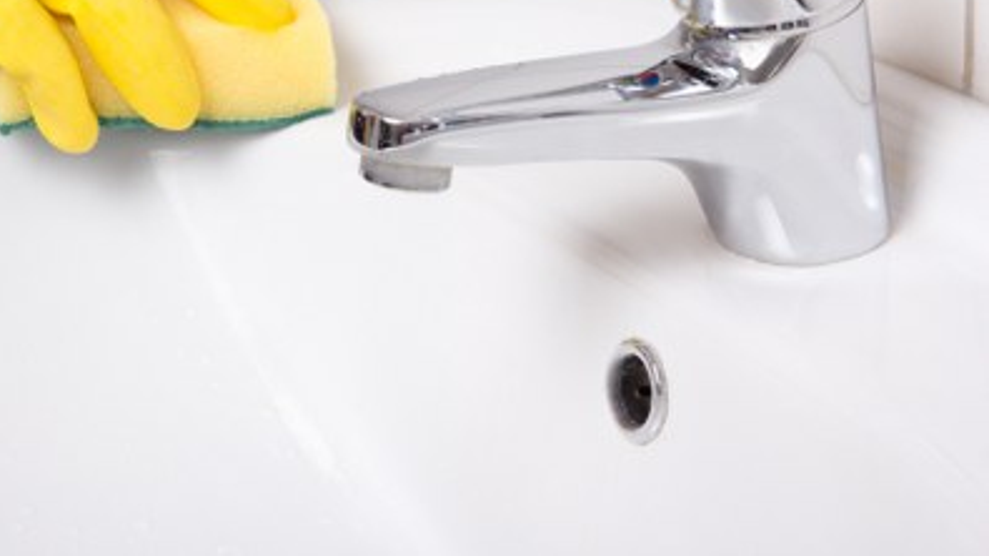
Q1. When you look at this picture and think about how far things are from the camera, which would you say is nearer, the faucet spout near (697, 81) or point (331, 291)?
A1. the faucet spout near (697, 81)

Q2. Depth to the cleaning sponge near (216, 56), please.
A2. 0.946 m

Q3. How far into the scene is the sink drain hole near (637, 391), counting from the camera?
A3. 0.857 m

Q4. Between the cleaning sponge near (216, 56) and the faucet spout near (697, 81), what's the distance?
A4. 0.187 m

